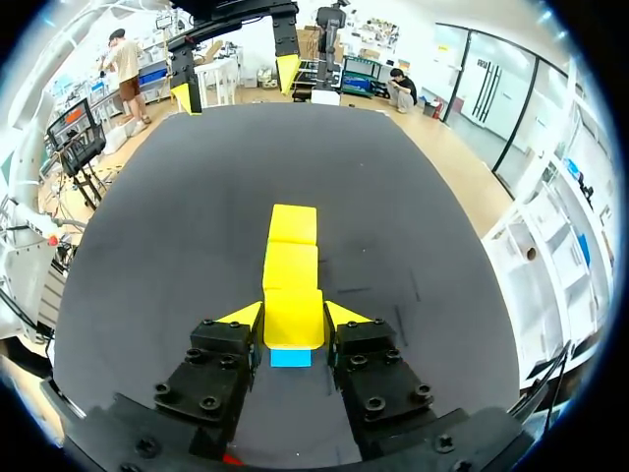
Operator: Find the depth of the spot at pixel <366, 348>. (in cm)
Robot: about 6.8 cm
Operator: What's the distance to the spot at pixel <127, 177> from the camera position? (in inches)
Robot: about 11.6 in
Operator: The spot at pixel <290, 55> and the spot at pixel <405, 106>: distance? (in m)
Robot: about 3.713 m
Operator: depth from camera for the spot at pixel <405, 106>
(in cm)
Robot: about 275.6 cm
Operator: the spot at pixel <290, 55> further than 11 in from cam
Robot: no
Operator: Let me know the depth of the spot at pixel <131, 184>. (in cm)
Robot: about 28.1 cm
